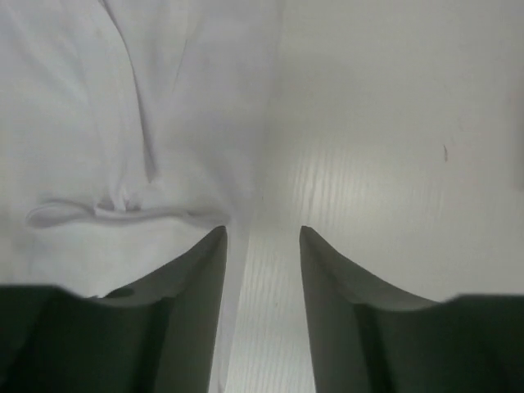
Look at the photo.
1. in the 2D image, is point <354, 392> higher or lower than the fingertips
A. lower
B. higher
A. lower
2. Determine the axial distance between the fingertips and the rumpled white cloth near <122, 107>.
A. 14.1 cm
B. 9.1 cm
A. 14.1 cm
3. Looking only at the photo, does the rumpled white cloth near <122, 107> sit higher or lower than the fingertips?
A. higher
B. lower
A. higher
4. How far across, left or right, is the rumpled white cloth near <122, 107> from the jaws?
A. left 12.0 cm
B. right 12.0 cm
A. left 12.0 cm
